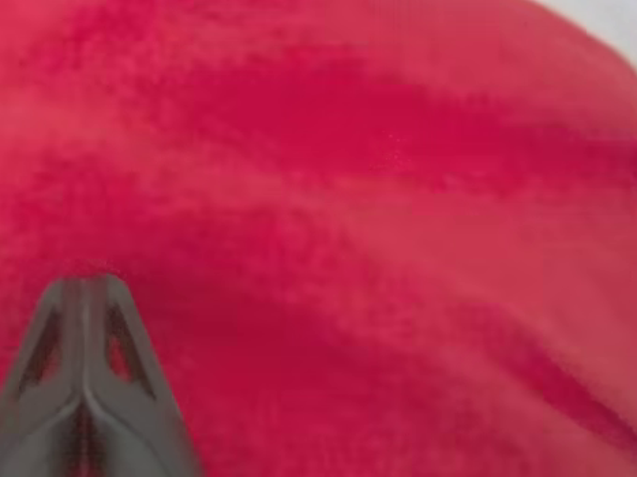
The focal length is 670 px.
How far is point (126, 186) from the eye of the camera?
0.126m

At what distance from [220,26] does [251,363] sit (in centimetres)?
7.5

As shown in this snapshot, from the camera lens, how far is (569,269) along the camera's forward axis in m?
0.153

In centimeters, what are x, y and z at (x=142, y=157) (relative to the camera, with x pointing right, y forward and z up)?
(-3.4, 13.0, 1.6)

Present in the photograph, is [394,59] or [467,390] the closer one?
[467,390]

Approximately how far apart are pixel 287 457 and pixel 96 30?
10.0cm

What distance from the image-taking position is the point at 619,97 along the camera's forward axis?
16.6 centimetres

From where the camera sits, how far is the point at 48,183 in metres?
0.124

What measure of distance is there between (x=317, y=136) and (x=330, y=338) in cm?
4.4

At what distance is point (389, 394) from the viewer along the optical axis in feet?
0.443

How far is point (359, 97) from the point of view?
157 millimetres

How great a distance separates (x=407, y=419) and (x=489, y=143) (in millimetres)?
63

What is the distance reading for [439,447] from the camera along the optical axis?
134mm

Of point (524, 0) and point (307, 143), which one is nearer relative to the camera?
point (307, 143)

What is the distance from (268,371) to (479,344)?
42 millimetres

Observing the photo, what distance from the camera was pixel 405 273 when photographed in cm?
14.3

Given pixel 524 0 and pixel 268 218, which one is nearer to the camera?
pixel 268 218

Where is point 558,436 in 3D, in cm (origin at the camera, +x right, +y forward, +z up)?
(4.4, 14.2, -3.8)

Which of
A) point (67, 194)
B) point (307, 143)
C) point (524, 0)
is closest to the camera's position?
point (67, 194)

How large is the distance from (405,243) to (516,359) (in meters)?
0.030

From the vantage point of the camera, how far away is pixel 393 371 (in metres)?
0.136

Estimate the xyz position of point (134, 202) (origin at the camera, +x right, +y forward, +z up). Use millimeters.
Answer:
(-34, 126, 7)

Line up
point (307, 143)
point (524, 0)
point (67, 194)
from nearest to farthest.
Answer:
1. point (67, 194)
2. point (307, 143)
3. point (524, 0)
